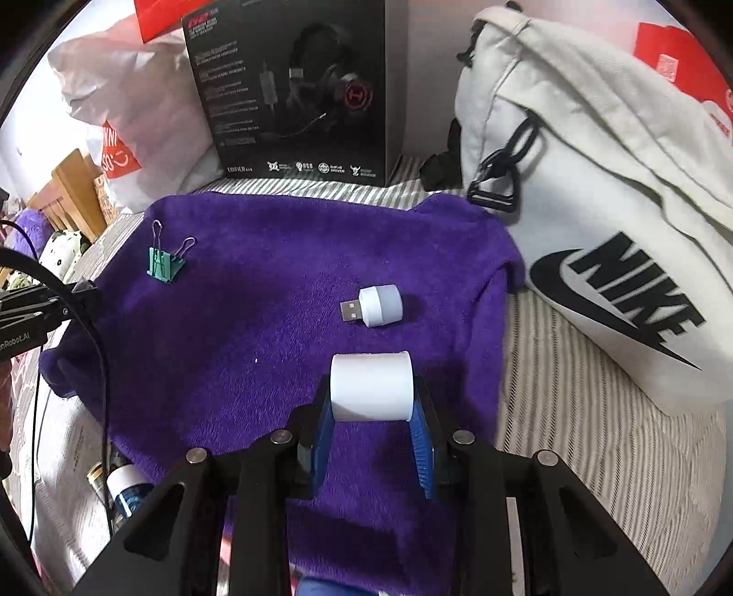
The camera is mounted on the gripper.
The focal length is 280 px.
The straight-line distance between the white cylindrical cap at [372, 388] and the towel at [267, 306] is 0.11 m.
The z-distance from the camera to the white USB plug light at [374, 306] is 0.16 m.
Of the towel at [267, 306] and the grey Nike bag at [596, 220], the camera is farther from the towel.
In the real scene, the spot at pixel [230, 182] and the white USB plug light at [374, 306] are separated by 0.28 m, point to point.
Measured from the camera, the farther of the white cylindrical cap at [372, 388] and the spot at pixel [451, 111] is the spot at pixel [451, 111].
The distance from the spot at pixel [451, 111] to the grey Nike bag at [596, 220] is 0.23 m.
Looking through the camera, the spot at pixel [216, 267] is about 0.21 m away.
